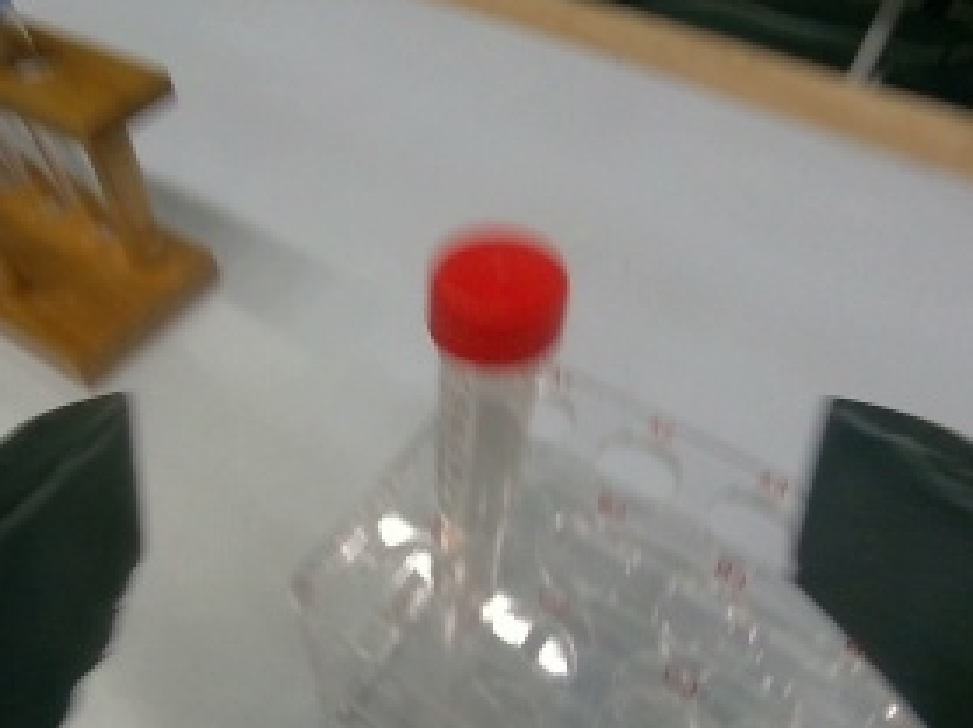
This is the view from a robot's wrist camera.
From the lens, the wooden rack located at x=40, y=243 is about 28.9 centimeters away.
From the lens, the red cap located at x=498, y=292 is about 10.8 centimeters away.
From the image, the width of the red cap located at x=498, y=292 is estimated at 1.9 centimeters.
